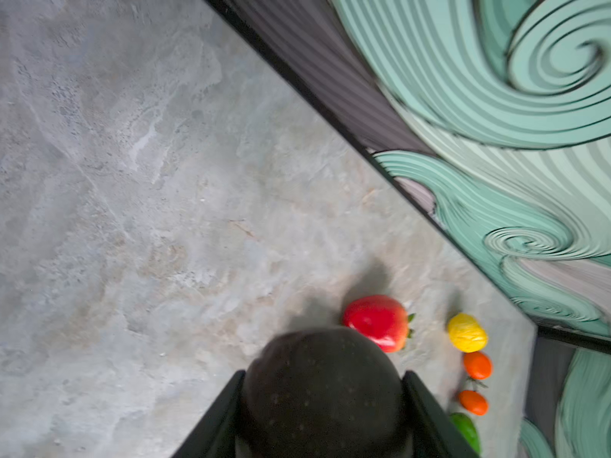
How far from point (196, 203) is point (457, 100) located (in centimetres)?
24.9

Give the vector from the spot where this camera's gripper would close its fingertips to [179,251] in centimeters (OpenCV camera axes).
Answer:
(-10.1, -3.6, 11.2)

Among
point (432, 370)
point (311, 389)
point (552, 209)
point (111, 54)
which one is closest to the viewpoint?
point (311, 389)

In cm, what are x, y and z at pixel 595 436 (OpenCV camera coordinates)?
(67.1, 44.6, 54.0)

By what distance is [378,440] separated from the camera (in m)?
0.06

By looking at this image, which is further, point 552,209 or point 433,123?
point 552,209

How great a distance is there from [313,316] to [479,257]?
0.39 metres

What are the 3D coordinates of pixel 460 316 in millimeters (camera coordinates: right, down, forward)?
(248, 131, 392)

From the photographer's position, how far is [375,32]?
0.21 m

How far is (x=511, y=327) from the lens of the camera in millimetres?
544

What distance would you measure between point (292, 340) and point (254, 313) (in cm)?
16.8

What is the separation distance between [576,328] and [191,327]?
900mm

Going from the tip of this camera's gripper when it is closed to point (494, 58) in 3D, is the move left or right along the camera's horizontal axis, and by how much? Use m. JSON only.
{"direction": "right", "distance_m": 0.142}

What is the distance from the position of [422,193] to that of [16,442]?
0.44 metres

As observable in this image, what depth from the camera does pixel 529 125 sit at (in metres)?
0.23

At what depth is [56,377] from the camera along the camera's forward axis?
0.553ft

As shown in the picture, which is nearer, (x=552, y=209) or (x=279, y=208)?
(x=279, y=208)

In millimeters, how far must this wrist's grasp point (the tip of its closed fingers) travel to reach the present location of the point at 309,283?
173

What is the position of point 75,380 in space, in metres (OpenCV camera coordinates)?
(-0.148, 0.092, 0.173)

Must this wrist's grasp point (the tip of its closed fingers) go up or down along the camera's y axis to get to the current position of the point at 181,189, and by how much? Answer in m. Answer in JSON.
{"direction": "up", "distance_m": 0.081}

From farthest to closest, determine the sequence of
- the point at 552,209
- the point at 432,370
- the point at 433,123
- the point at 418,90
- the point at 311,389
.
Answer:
the point at 432,370 → the point at 552,209 → the point at 433,123 → the point at 418,90 → the point at 311,389

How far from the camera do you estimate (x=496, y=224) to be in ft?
1.25

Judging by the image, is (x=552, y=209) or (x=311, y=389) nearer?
(x=311, y=389)

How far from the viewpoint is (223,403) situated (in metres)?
0.08

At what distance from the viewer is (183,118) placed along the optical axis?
206 millimetres

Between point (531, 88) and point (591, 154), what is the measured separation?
98 mm

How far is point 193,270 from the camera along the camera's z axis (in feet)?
0.69
